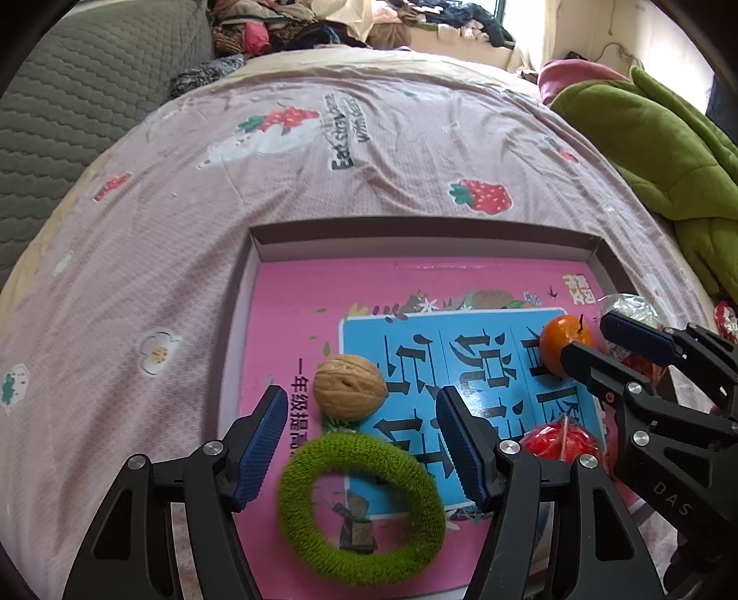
Operator: Using depth, how far is the surface at <361, 331> from the surface at <190, 439>? Answer in a sentence.
Robot: It comes to 12.0 cm.
Operator: Say which is more distant from the camera: the surface at <551, 295> or the surface at <138, 365>. Answer in a sentence.
Robot: The surface at <551, 295> is further away.
Operator: From where this photo was taken, how far away is the surface at <190, 439>? Answer in a sentence.
Robot: I'd estimate 12.7 cm.
Operator: The surface at <344, 543> closer than the surface at <361, 331>? Yes or no?
Robot: yes
Operator: the depth at the surface at <248, 275>? Tell me briefly.
Robot: Estimated at 17.3 cm.
Operator: How far into the scene is the surface at <183, 339>, counting from the camera? Tell me briefly.
Robot: Maybe 15.5 cm.
Operator: Checking: how far is the surface at <138, 365> from the surface at <183, 339>? Tell me briefly.
Robot: Roughly 3.9 cm in a straight line.
